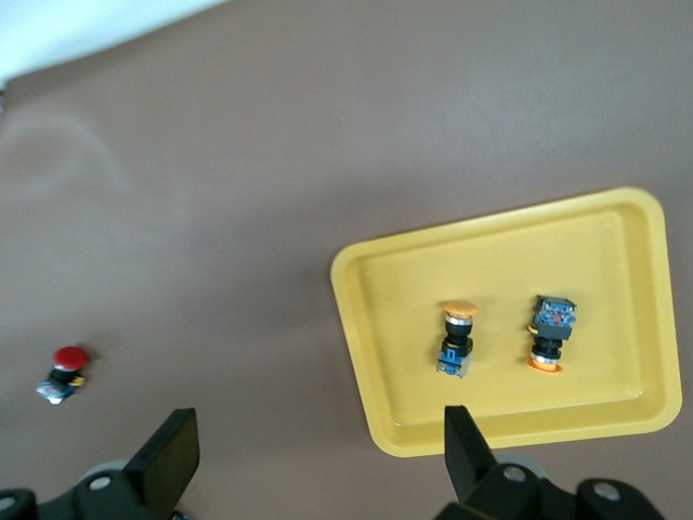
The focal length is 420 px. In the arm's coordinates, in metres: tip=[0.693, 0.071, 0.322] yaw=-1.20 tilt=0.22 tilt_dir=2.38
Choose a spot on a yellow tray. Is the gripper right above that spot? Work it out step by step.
Yellow tray: at (592, 249)
Going straight down, the gripper lands at: (392, 255)
Offset right in the image ≈ 0.211 m
Offset up in the image ≈ 0.011 m
Image right, in the arm's axes = (cos(yaw), sin(yaw)) = (cos(-1.20), sin(-1.20)) = (0.362, -0.932)
Image up, in the arm's axes = (-sin(yaw), cos(yaw)) = (0.932, 0.362)
Move = offset right × image right + offset up × image up = 0.211 × (0.362, -0.932) + 0.011 × (0.932, 0.362) = (0.087, -0.193) m
New position = tip + move = (0.693, 0.071) + (0.087, -0.193) = (0.780, -0.122) m
Distance to move = √(0.087² + (-0.193)²) = 0.212 m
Lined up (within 0.02 m)? 0.212 ≥ 0.02, so no
